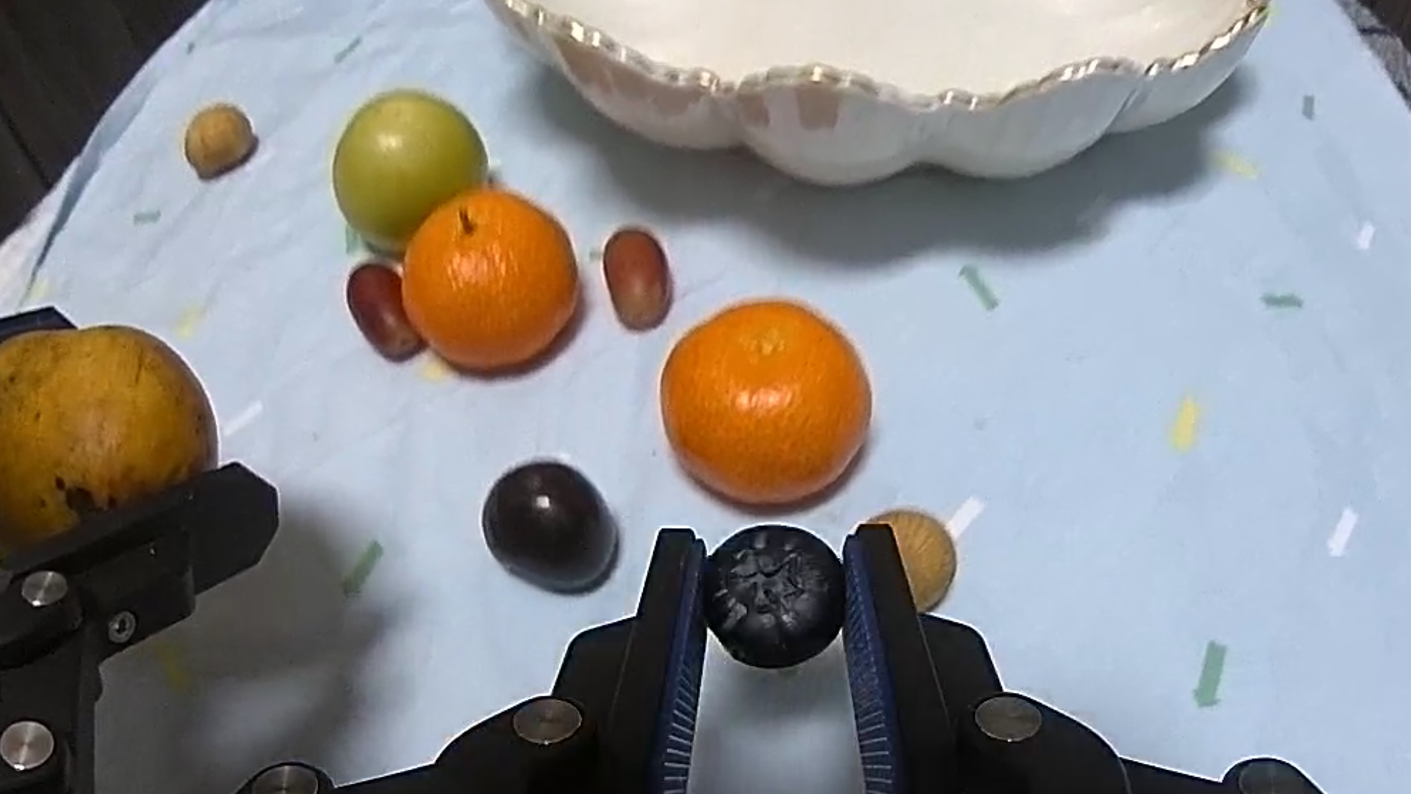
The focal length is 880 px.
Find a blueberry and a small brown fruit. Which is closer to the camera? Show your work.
Blueberry: pixel (770, 585), depth: about 12.5 cm
Small brown fruit: pixel (635, 272), depth: about 22.4 cm
Comparison: 12.5 < 22.4
Closer to the camera: blueberry
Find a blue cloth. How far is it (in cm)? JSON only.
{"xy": [1220, 387], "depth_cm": 20.3}
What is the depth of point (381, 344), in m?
0.219
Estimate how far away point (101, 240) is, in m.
0.259
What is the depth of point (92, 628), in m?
0.083
